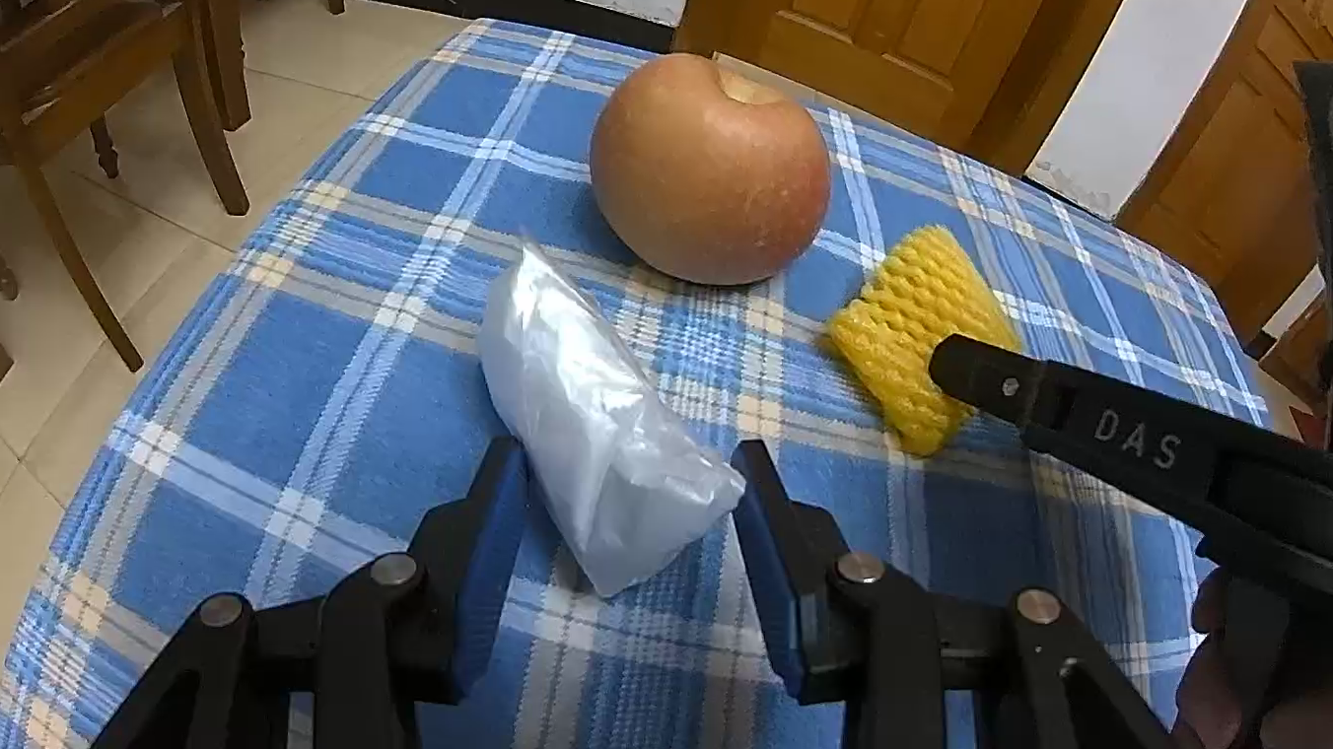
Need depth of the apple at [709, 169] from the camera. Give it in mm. 156 mm
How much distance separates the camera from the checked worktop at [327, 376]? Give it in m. 0.145 m
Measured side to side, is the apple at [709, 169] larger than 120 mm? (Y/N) N
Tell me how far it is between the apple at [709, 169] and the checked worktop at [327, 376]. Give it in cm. 11.5 cm
